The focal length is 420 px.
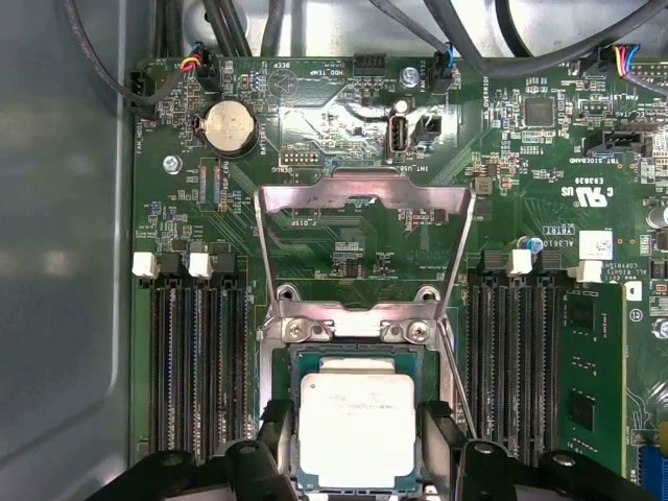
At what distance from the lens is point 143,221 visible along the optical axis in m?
0.165

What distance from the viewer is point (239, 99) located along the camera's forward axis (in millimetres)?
165

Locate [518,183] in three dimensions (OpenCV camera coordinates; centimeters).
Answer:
(7.4, -2.8, 16.3)

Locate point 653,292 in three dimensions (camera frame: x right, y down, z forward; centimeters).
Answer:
(12.7, 1.5, 16.1)

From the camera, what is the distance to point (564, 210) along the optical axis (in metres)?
0.162

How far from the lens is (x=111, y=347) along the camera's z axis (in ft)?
0.511

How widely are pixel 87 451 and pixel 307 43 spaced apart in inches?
7.11

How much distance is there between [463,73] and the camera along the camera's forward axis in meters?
0.164

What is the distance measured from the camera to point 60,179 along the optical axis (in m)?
0.126

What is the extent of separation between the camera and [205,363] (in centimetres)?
16.2

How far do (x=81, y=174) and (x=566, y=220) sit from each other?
0.584ft

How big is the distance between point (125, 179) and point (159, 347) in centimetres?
6.7

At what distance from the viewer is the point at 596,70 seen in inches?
6.32

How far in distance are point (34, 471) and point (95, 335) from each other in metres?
0.044
